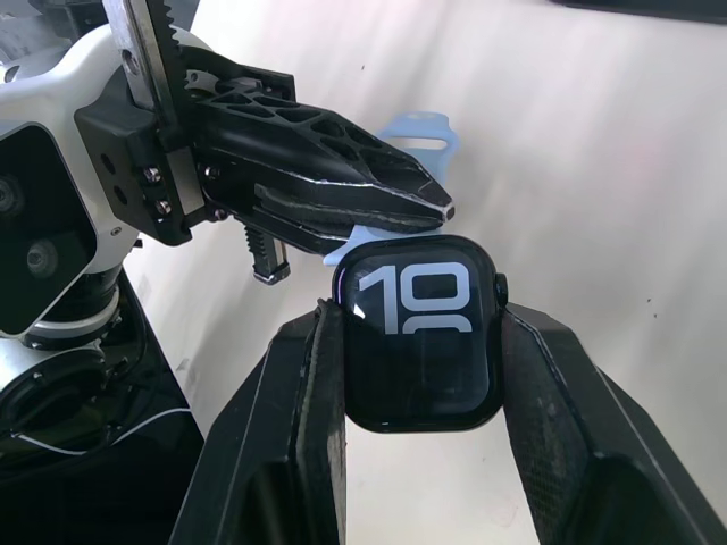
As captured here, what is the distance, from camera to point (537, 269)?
0.523 ft

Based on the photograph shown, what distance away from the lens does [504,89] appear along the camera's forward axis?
18.8cm

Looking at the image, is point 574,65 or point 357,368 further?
point 574,65

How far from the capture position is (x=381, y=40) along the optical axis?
260mm

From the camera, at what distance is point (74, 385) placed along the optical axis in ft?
0.91

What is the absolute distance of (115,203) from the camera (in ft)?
0.43

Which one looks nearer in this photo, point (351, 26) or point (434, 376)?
point (434, 376)

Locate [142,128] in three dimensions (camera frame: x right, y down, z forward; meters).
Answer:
(-0.053, -0.034, 0.106)

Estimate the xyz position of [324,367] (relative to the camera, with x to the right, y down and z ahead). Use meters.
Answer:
(-0.006, 0.015, 0.072)

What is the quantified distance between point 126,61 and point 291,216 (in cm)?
5.4

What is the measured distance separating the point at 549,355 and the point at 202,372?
0.30 m

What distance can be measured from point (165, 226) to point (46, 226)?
2.8 cm

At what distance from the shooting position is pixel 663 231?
133 mm

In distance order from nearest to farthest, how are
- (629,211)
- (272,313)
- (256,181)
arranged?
(256,181)
(629,211)
(272,313)

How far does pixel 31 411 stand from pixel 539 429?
1.008ft

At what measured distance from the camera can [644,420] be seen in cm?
6.0

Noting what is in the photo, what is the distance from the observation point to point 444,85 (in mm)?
214

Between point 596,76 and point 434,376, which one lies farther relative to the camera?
point 596,76

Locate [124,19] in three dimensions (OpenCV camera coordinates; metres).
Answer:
(-0.053, -0.056, 0.098)

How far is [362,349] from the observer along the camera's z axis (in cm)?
9.1

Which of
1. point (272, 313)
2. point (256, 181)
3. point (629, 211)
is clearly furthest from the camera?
point (272, 313)

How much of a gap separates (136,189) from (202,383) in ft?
0.79

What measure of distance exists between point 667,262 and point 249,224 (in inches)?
4.83
